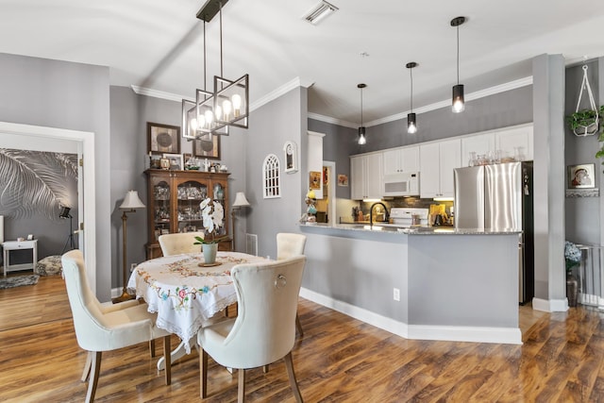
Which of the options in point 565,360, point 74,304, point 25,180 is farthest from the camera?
point 25,180

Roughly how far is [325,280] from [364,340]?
108 cm

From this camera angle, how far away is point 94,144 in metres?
3.64

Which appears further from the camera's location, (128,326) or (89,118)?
(89,118)

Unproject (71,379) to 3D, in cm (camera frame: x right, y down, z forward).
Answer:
(-169, 130, 221)

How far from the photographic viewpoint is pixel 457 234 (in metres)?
2.74

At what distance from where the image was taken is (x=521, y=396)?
1.98 m

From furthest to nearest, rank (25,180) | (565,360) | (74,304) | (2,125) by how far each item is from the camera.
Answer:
(25,180) > (2,125) > (565,360) > (74,304)

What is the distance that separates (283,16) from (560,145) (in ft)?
11.1

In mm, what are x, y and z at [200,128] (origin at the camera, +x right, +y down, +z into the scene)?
(-901, -645, 2686)

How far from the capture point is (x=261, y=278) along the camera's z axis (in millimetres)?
1605

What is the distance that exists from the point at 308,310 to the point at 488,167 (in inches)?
115

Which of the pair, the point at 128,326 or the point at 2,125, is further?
the point at 2,125

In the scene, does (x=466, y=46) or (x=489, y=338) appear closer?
(x=489, y=338)

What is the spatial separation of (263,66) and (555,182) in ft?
12.1

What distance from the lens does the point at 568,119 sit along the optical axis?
12.1 ft

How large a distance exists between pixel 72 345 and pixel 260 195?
3014 millimetres

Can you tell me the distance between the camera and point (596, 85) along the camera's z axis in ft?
11.9

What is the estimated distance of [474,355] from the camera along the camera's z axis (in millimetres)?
2527

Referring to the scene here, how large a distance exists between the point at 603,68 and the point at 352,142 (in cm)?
374

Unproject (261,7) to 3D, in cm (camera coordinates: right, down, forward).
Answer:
(-35, -168, 261)

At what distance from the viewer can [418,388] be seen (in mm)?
2086

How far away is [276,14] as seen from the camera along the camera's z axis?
272 cm
